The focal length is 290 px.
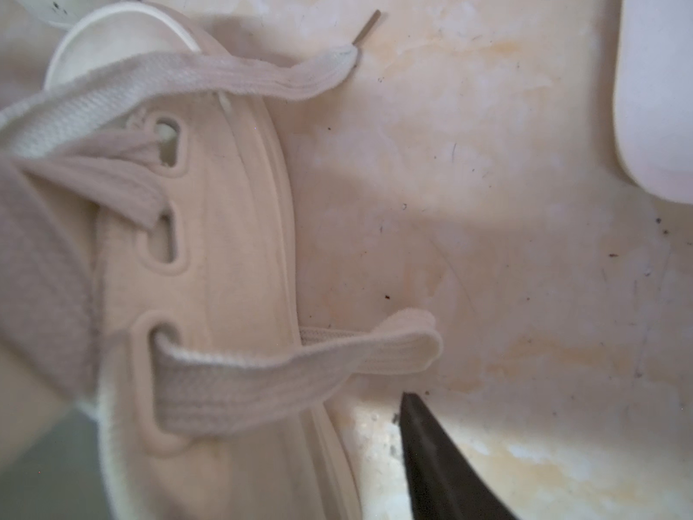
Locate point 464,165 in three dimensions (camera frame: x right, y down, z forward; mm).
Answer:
(55, -41, 139)

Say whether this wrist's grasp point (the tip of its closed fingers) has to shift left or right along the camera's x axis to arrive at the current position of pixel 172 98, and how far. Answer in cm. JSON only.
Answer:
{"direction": "left", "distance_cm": 5.0}

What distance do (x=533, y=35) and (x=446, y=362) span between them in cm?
14.7

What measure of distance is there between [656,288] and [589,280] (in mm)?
26

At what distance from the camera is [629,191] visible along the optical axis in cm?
13.4

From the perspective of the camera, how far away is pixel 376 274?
141mm

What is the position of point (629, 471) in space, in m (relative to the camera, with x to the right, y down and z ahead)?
(0.119, 0.084, 0.131)

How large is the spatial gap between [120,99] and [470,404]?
0.169 metres

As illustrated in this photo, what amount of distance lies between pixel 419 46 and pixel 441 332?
0.128 metres

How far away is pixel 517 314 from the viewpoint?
0.136 metres

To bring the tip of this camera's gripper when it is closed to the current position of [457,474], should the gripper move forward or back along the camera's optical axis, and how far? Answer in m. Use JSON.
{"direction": "back", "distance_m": 0.032}

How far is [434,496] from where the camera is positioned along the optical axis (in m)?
0.066

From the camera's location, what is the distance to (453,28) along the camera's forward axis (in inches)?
5.54

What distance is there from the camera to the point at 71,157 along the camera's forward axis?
6.4 centimetres

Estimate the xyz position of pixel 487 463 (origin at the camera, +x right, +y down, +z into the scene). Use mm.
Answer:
(63, 85, 135)

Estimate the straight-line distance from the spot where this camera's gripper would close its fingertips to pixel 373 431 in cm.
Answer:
5.4

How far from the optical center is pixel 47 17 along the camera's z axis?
153mm

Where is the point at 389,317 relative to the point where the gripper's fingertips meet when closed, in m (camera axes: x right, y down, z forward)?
(0.024, -0.024, 0.043)

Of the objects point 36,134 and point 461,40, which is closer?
point 36,134

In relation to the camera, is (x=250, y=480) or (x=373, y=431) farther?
(x=373, y=431)

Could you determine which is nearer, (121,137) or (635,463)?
(121,137)

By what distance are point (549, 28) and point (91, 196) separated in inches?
7.46

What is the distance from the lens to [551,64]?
0.137 meters

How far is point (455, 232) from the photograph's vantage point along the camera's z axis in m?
0.139

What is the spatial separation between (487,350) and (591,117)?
0.355ft
